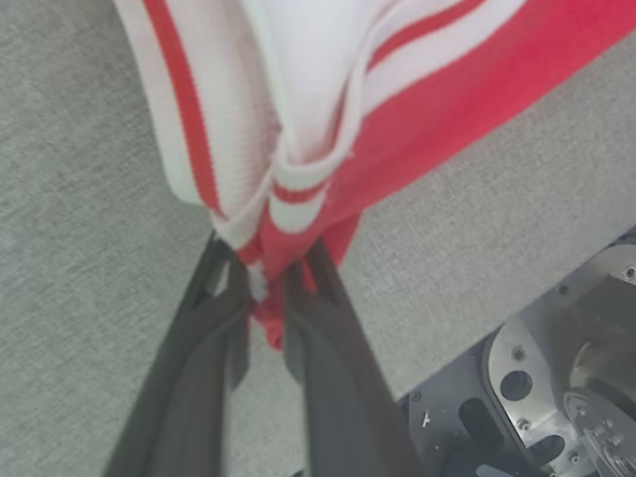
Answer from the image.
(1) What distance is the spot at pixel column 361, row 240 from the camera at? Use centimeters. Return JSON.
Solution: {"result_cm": 15.7}
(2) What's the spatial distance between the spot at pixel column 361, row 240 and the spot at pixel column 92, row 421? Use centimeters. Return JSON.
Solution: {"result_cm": 9.3}
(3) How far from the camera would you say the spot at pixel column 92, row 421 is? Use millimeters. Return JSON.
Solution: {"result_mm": 152}
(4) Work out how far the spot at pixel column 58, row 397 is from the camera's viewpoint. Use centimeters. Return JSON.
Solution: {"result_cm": 14.6}
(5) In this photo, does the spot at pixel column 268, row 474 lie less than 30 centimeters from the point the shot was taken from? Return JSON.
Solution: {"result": true}
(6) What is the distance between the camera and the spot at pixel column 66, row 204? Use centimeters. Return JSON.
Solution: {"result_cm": 12.9}
